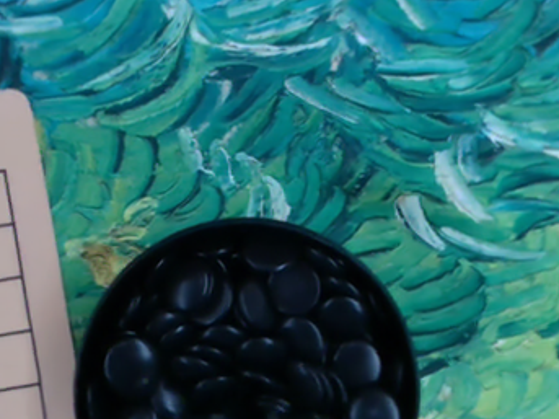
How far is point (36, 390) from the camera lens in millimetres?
319

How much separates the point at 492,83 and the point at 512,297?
9.2 centimetres

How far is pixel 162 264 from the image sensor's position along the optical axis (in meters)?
0.28

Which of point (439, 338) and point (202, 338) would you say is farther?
point (439, 338)

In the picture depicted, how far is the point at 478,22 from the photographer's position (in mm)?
324

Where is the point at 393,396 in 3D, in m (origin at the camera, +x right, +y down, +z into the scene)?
(0.044, 0.072, 0.281)

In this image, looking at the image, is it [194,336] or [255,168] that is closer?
[194,336]

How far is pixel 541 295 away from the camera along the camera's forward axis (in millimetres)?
320

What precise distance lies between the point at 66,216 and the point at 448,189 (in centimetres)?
16.8

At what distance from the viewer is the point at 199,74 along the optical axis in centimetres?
32.4

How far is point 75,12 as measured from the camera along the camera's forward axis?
325mm

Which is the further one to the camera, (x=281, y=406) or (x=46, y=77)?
(x=46, y=77)

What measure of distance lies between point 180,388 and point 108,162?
0.347ft

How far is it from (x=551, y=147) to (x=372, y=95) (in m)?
0.08

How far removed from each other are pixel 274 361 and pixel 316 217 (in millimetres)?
69

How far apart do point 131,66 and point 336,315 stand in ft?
0.47

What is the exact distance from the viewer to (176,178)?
32.3 cm

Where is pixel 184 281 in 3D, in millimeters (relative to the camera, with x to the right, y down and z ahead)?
(-37, 28, 285)

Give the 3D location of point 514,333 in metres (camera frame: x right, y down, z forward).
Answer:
(0.101, 0.053, 0.320)

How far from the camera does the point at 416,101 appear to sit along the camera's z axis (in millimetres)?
323

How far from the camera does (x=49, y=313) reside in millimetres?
320
